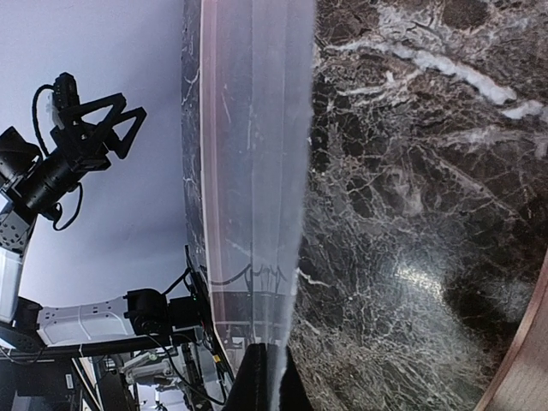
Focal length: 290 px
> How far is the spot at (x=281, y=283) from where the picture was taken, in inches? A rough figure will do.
8 inches
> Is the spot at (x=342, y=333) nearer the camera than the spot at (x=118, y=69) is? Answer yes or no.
Yes
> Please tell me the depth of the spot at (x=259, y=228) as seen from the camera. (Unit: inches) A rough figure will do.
9 inches
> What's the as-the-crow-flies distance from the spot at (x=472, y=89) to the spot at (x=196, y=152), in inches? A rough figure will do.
17 inches
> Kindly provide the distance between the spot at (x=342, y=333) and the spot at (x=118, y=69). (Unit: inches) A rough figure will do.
26 inches
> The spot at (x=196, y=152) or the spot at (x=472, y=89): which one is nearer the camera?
The spot at (x=472, y=89)
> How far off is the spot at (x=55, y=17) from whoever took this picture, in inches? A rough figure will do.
18 inches
